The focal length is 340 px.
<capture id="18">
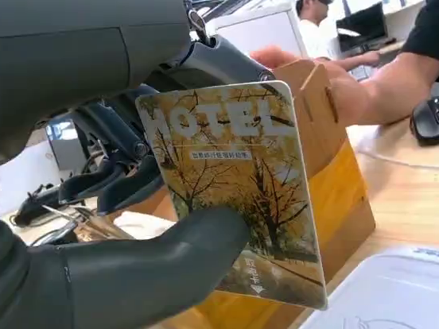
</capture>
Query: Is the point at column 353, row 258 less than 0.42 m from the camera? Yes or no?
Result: yes
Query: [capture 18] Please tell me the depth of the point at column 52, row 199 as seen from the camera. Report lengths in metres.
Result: 0.946
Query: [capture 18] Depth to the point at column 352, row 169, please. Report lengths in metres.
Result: 0.238
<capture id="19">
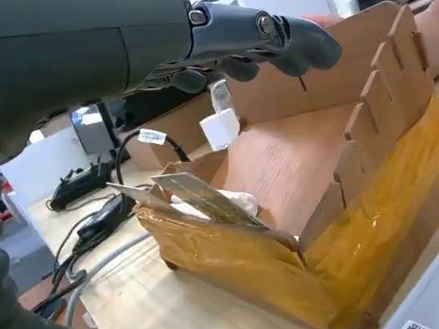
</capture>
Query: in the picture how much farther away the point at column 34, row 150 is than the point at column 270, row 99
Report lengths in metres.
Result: 1.070
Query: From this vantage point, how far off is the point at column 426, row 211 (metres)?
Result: 0.196
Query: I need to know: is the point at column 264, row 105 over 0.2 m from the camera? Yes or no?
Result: yes
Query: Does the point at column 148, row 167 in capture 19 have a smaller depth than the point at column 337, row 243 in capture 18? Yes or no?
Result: no
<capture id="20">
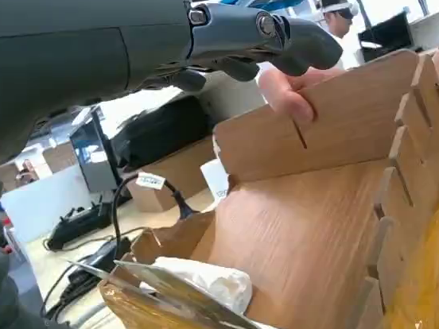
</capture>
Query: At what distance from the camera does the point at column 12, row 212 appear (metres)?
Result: 1.333
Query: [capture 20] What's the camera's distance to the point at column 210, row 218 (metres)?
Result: 0.335
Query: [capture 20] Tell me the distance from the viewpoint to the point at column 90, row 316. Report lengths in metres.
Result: 0.382
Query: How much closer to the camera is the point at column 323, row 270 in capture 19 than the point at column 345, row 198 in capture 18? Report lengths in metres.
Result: 0.090
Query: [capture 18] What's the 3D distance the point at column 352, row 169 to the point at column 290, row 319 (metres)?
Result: 0.111
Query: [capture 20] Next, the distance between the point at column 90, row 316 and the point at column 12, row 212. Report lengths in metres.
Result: 1.146
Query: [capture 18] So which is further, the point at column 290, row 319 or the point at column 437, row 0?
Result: point at column 437, row 0
